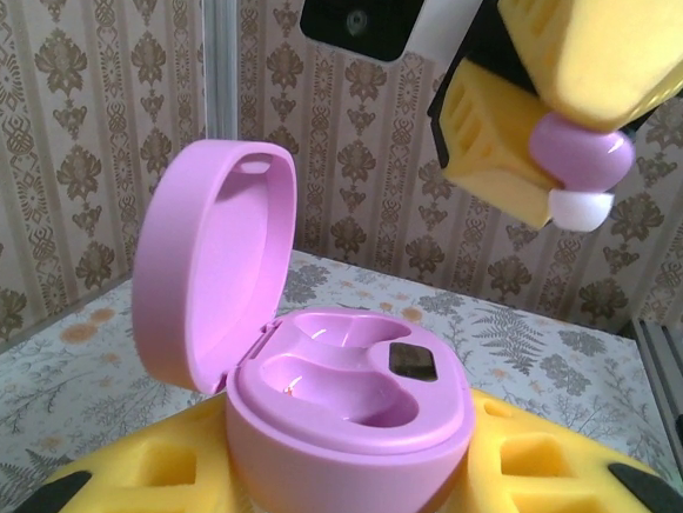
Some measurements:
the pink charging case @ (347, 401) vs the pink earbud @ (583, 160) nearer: pink charging case
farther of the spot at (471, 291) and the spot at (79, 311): spot at (471, 291)
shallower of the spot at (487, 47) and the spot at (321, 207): spot at (487, 47)
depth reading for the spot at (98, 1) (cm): 56
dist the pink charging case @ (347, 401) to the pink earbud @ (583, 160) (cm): 7
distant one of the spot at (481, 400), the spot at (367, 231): spot at (367, 231)
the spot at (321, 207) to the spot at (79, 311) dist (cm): 42
